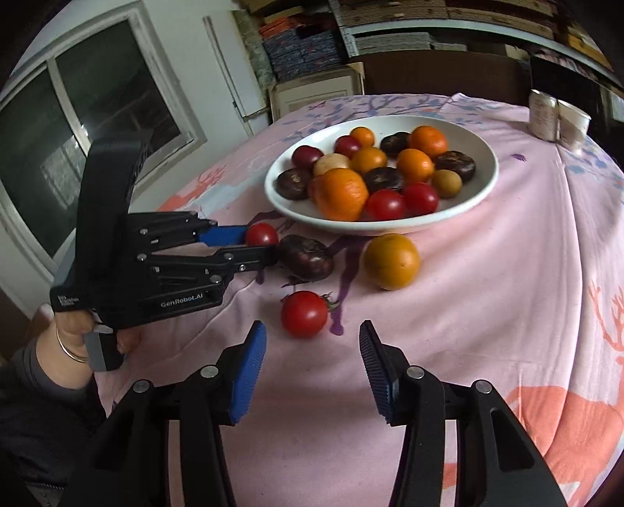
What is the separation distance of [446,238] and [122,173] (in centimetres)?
21.7

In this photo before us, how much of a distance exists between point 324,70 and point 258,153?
1.184m

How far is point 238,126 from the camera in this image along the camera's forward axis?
128.3cm

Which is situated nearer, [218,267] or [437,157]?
[218,267]

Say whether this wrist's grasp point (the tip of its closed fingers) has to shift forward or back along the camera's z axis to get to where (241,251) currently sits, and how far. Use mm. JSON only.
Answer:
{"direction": "forward", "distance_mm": 39}

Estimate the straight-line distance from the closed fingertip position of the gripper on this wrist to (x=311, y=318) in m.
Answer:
0.013

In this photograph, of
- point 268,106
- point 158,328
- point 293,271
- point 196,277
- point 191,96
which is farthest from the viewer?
point 268,106

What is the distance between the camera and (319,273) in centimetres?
16.4

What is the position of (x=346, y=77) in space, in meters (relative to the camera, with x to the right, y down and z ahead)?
(0.170, -0.996, 0.978)

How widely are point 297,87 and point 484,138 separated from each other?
1.296 metres

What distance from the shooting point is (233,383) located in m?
0.074

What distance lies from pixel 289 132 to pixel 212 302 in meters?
0.469

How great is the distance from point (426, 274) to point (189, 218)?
0.650 feet

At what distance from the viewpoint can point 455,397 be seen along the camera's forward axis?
0.066 m

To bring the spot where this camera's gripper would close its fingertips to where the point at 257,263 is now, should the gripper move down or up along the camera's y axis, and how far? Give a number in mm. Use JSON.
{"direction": "up", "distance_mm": 38}

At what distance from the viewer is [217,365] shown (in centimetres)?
8.3

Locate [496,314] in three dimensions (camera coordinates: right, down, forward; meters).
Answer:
(0.116, 0.031, 0.118)

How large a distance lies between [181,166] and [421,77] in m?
1.338

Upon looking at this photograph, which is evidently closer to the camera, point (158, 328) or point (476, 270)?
point (476, 270)

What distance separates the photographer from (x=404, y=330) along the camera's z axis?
13.7cm

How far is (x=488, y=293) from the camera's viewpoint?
13.0 cm

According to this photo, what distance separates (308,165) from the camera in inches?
10.19

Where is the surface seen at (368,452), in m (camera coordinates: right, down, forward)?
(0.028, 0.094, 0.092)

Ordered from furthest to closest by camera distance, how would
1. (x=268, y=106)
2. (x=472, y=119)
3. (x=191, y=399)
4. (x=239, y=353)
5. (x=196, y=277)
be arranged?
1. (x=268, y=106)
2. (x=472, y=119)
3. (x=196, y=277)
4. (x=239, y=353)
5. (x=191, y=399)

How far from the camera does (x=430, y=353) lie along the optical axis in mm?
120

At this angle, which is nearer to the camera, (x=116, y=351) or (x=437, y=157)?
(x=116, y=351)

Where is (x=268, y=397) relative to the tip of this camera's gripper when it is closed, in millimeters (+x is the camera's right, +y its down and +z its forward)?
(-29, 44, 1)
